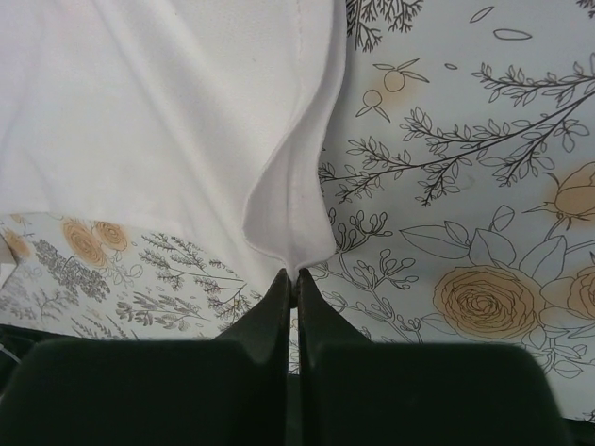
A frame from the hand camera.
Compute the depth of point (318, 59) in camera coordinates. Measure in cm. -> 12.1 centimetres
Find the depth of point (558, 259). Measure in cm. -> 12.3 centimetres
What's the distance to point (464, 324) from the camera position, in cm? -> 15.4 centimetres
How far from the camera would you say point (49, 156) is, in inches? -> 8.7 inches
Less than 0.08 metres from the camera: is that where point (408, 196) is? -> no
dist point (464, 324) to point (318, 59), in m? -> 0.120 metres
